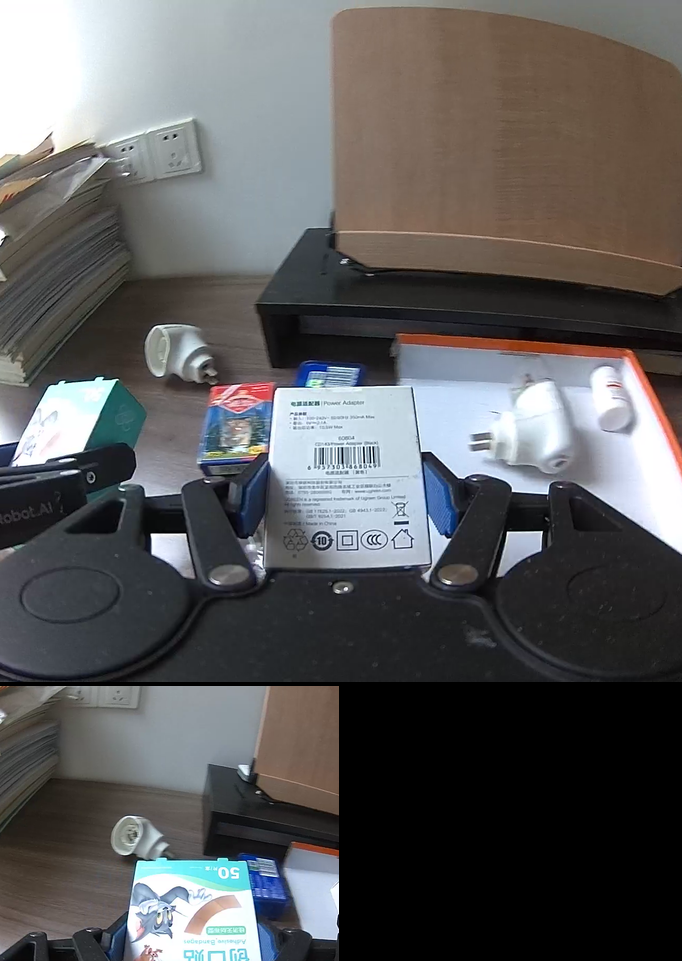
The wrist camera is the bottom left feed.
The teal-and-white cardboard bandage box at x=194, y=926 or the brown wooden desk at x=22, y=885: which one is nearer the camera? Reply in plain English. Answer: The teal-and-white cardboard bandage box is nearer.
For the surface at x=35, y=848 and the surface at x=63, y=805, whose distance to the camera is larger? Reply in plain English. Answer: The more distant is the surface at x=63, y=805.
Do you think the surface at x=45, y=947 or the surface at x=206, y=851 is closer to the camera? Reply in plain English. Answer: The surface at x=45, y=947 is closest.
